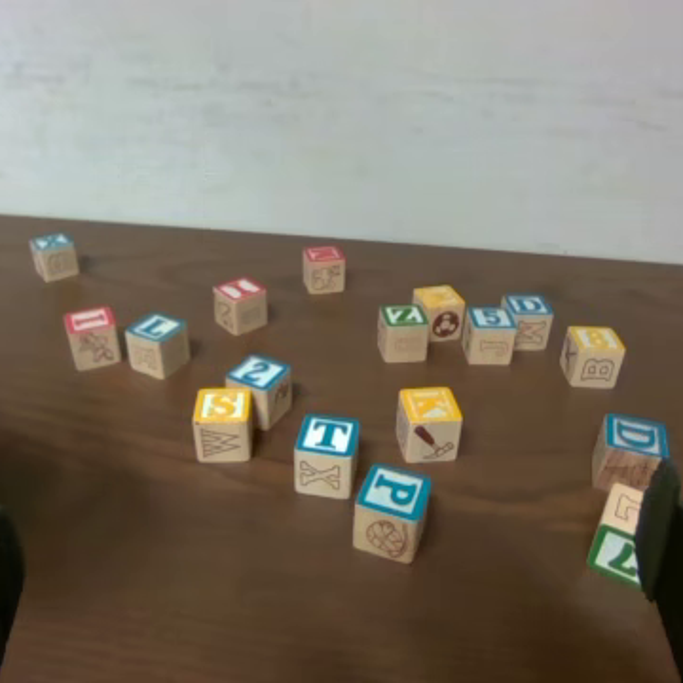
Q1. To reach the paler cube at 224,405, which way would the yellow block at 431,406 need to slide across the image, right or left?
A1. left

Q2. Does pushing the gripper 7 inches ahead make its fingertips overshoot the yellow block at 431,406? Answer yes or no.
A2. no

